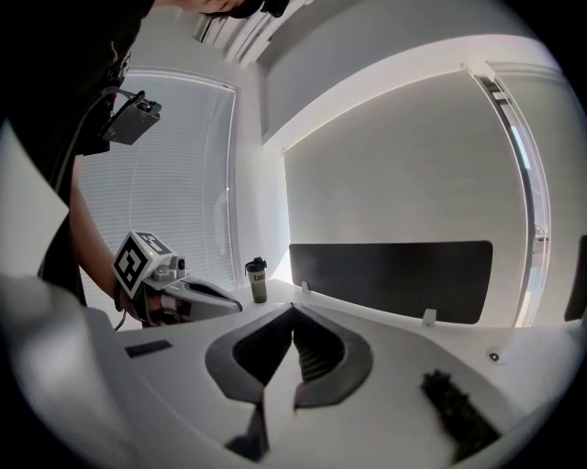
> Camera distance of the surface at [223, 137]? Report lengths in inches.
30.6 in
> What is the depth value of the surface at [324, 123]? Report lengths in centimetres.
72.5 cm
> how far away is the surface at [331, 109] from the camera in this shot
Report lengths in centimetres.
62.4 cm
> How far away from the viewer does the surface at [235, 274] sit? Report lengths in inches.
30.5 in
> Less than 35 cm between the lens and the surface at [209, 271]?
nope
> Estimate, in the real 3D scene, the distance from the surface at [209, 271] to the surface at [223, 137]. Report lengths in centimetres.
88.1 cm
